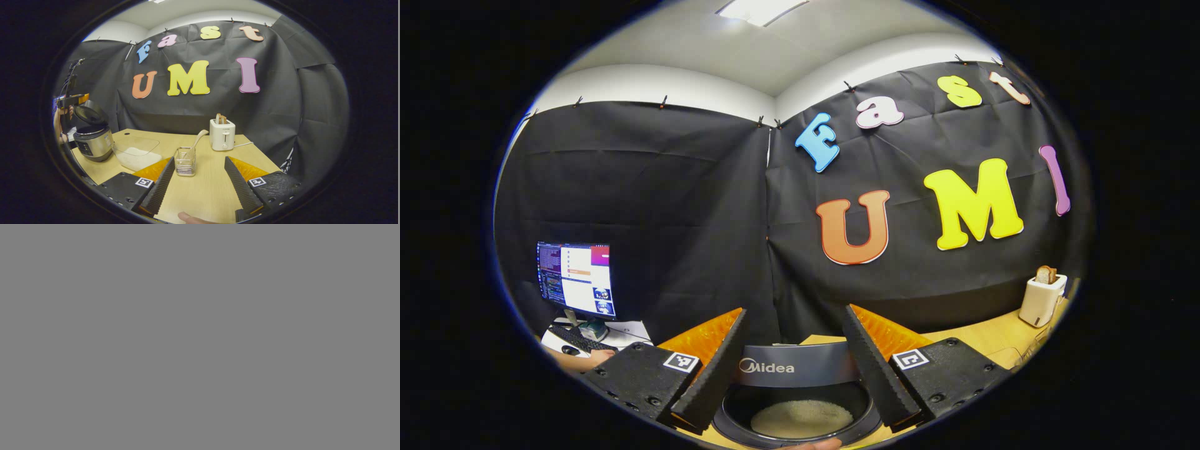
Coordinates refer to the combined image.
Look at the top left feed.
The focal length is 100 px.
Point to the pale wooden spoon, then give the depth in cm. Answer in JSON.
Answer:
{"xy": [201, 134], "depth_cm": 40.3}

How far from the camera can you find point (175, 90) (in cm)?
76.4

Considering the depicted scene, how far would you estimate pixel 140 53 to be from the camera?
820 millimetres

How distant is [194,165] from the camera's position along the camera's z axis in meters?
0.332

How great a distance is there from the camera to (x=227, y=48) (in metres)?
0.620

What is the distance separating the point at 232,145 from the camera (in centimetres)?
50.4

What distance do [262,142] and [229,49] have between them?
88.8 centimetres

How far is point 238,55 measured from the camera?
59.9 centimetres

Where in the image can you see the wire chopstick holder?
[184,161]

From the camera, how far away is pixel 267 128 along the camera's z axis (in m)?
0.619

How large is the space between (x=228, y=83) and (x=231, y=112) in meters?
0.241

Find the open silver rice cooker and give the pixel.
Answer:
[93,141]

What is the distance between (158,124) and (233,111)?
0.631 meters

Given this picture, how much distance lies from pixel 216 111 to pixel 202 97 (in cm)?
15.2

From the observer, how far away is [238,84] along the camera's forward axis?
627 millimetres

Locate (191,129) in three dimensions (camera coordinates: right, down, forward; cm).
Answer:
(-6.9, 12.9, 78.4)

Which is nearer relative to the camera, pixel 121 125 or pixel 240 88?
pixel 240 88

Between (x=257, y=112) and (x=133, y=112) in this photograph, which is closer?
(x=257, y=112)

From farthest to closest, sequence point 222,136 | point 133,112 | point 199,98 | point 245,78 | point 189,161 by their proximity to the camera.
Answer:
1. point 133,112
2. point 199,98
3. point 245,78
4. point 222,136
5. point 189,161

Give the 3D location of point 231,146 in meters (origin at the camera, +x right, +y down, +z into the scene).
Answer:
(0.169, 0.190, 0.502)
